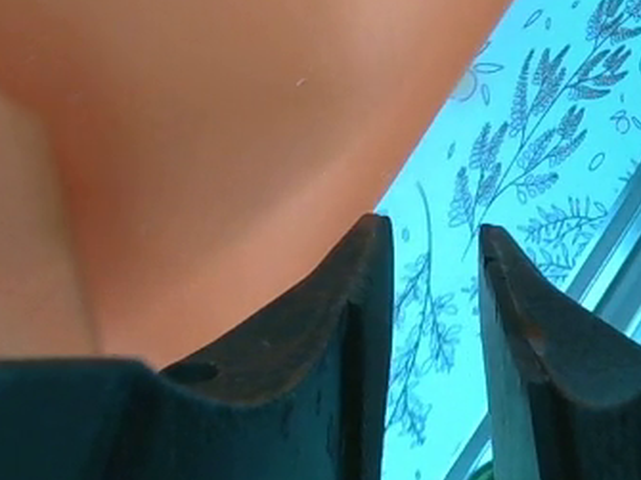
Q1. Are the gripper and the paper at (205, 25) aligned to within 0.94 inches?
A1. no

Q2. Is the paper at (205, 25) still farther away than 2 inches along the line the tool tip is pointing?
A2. no

